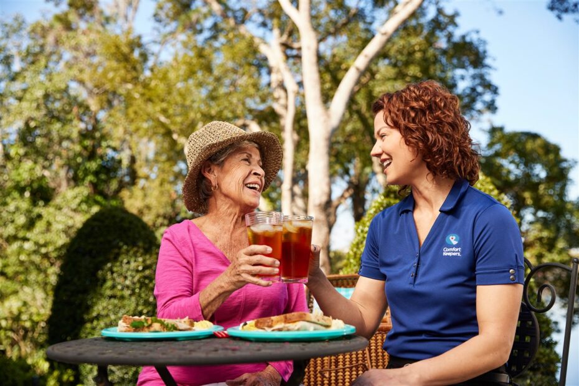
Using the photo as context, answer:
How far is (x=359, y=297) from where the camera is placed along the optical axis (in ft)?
8.23

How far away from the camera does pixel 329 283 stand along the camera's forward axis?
2.39 meters

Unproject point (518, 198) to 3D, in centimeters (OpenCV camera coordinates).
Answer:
(736, 19, 2031)

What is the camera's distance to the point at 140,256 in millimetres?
6516

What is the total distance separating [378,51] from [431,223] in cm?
1035

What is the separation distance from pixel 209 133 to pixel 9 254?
503 inches

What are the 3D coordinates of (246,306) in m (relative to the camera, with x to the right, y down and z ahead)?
(-0.17, 0.44, 2.46)

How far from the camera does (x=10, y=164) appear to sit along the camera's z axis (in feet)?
49.0

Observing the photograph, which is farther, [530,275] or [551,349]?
[551,349]

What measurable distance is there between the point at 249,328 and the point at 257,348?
229mm

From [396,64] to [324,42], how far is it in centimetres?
215

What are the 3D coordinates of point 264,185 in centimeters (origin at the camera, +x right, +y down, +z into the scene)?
(-11, -3, 284)

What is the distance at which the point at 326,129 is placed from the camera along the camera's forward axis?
11875mm

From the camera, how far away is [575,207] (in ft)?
66.7

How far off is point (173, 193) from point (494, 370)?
14.9m

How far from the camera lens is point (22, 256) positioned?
13.9 meters

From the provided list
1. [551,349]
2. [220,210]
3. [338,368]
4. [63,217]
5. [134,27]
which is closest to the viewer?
[220,210]

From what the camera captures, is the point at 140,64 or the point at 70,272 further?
the point at 140,64

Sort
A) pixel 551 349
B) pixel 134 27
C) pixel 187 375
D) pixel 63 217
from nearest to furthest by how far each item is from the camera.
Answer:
pixel 187 375
pixel 551 349
pixel 63 217
pixel 134 27

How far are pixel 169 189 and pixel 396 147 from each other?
1449 cm

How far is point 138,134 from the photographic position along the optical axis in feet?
54.3

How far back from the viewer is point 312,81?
12.3 m
